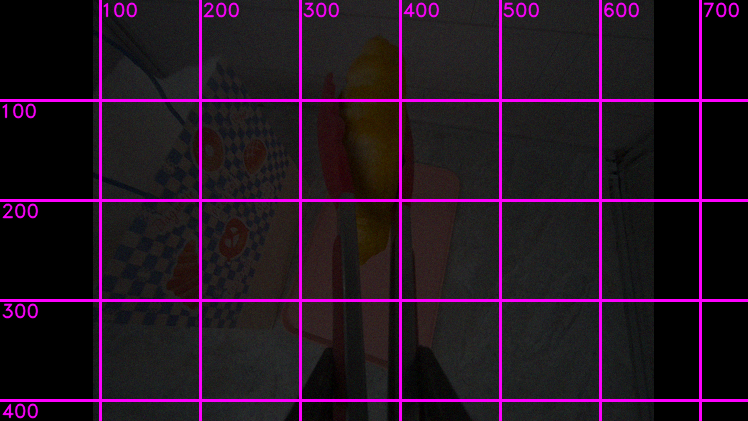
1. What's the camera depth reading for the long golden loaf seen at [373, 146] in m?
Approximately 0.106 m.
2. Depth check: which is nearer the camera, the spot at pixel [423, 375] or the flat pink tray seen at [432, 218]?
That's the spot at pixel [423, 375].
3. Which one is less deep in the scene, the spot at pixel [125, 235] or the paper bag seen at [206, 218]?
The spot at pixel [125, 235].
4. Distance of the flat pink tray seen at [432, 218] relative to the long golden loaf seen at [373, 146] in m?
About 0.392 m apart.
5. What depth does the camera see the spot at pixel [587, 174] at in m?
It's roughly 0.495 m from the lens.
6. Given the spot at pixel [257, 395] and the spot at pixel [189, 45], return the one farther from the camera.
The spot at pixel [189, 45] sits farther back.
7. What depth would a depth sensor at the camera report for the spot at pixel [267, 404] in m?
Its depth is about 0.370 m.
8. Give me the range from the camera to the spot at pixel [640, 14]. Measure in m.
The spot at pixel [640, 14] sits about 0.355 m away.
